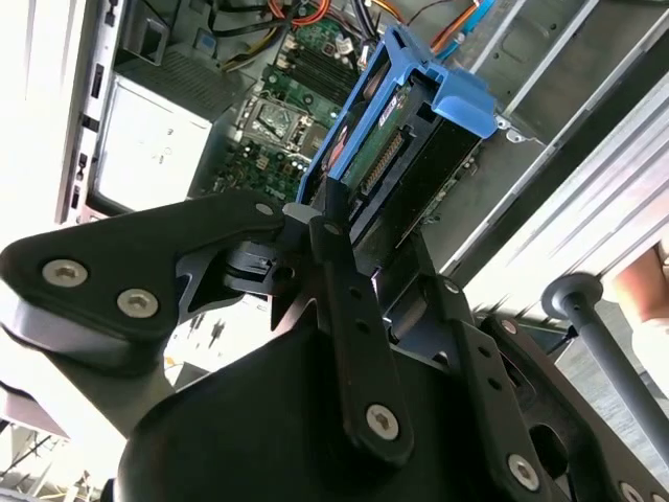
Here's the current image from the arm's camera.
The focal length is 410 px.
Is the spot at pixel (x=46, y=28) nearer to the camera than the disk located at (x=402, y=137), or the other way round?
The disk located at (x=402, y=137), by the look of it.
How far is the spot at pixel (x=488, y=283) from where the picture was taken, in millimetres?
The camera is 585 mm from the spot at pixel (x=488, y=283).
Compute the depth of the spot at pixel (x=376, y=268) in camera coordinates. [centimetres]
14.5 cm, roughly.
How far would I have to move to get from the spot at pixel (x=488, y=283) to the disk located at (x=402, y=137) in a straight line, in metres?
roughly 0.507 m
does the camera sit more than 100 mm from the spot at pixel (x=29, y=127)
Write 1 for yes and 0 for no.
1
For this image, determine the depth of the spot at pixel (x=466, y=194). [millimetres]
About 448 mm from the camera.
